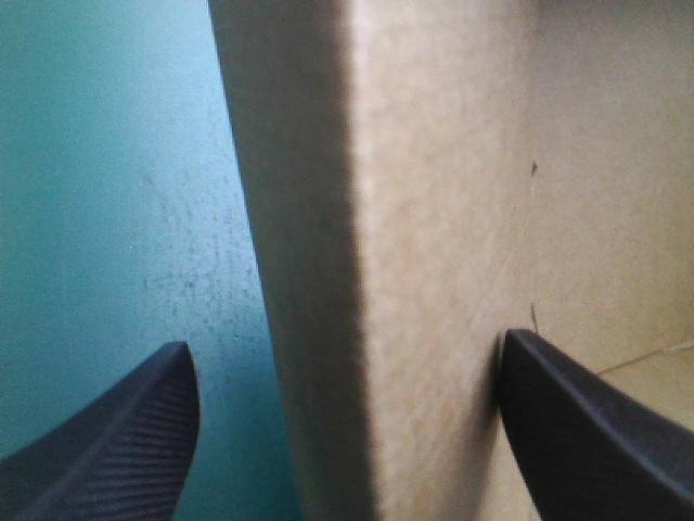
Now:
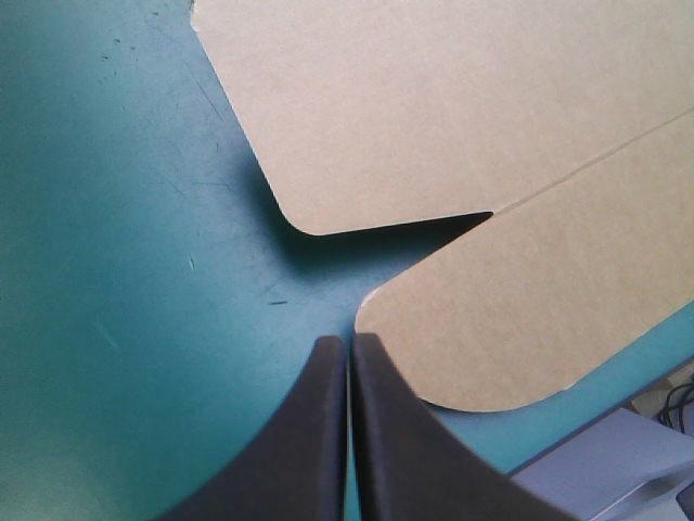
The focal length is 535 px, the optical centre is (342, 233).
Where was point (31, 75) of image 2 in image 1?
out of view
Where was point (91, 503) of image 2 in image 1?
out of view
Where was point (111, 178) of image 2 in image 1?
out of view
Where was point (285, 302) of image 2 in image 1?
out of view
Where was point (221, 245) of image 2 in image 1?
out of view
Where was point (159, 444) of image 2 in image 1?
out of view
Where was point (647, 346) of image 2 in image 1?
out of view
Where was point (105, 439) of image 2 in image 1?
out of view
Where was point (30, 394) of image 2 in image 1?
out of view
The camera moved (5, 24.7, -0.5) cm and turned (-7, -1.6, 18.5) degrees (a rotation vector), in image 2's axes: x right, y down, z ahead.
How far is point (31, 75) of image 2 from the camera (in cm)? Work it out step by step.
In image 1: out of view, so can't triangulate
Depth by eye ≈ 31.8 cm
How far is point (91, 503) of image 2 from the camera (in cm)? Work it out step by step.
In image 1: out of view, so can't triangulate
Depth by eye ≈ 25.2 cm
